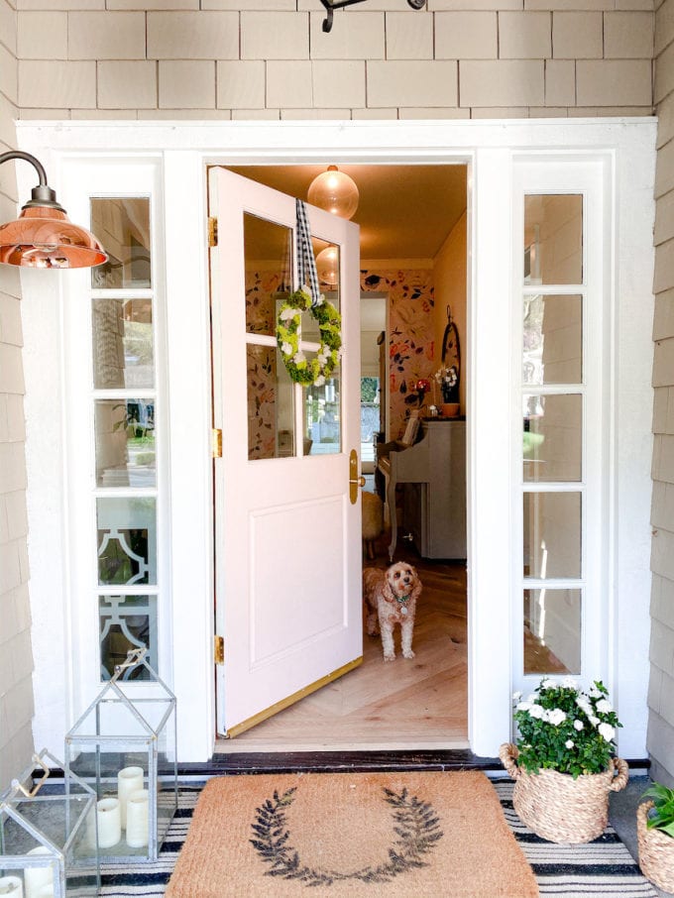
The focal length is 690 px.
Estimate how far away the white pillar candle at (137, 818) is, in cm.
201.0
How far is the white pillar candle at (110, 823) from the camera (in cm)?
197.9
